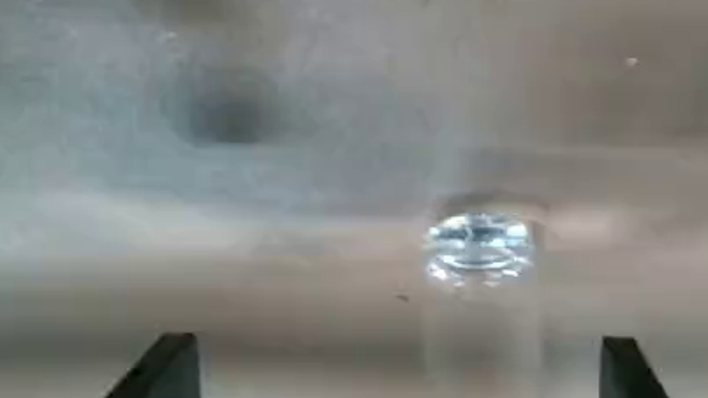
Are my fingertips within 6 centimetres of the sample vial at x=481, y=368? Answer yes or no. yes
